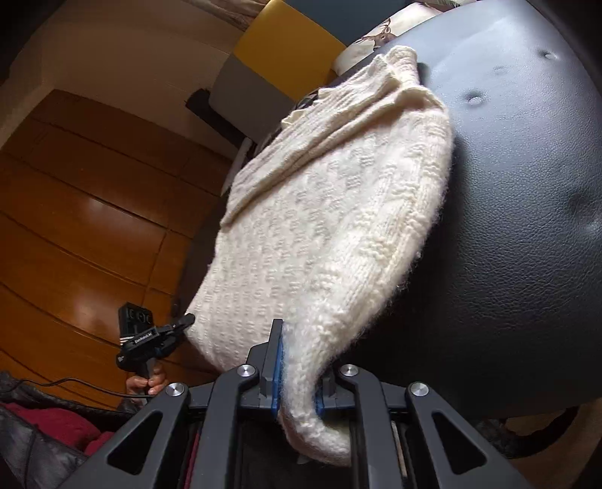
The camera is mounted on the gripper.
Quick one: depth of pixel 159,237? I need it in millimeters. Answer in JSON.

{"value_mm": 1265}

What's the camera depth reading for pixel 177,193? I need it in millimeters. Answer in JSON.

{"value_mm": 1404}

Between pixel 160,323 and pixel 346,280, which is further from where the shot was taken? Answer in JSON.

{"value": "pixel 160,323"}

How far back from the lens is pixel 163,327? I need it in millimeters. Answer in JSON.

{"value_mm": 316}

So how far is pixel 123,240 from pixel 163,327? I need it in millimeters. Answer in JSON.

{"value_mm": 1166}

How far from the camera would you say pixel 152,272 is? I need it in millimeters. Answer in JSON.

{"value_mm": 1190}

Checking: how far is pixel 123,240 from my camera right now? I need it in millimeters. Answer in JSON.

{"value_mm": 1109}

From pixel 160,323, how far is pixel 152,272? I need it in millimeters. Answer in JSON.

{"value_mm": 300}

